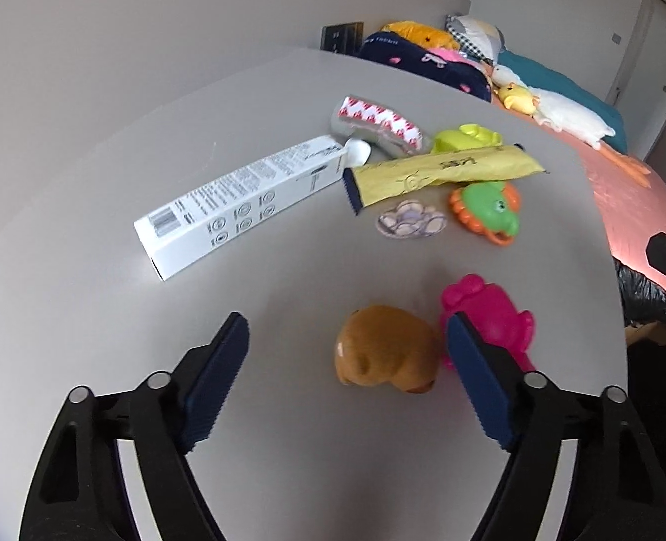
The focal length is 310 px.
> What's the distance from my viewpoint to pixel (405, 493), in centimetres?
Its depth is about 10.4 cm.
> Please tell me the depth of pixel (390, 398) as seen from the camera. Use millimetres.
Estimated at 131 mm.
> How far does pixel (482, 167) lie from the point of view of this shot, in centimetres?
I'd estimate 18.2 cm.
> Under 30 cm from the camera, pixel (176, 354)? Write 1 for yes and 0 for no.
1
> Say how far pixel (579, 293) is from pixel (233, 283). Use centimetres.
They're about 23.6 cm apart.
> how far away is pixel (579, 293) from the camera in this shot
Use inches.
It's roughly 6.9 in from the lens.
